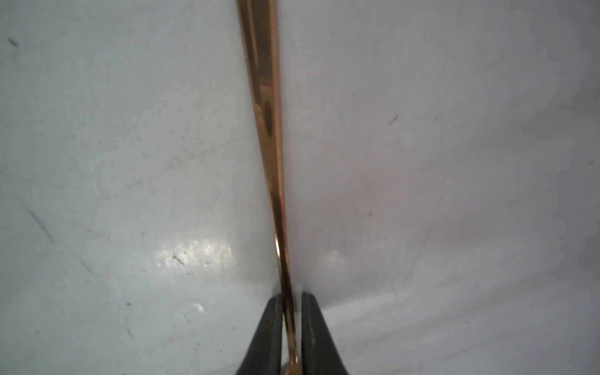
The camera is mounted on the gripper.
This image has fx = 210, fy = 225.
<question>In this picture, how far from the camera is the handle at (x=266, y=113)?</question>
<answer>65 mm.</answer>
<question>please estimate depth for point (x=90, y=245)</question>
<answer>82 mm.</answer>
<question>I want to know how far point (x=337, y=137) is from the camera.</question>
<answer>71 mm.</answer>
<question>Nearer to camera: point (x=178, y=112), or point (x=460, y=315)?</question>
<answer>Point (x=178, y=112).</answer>
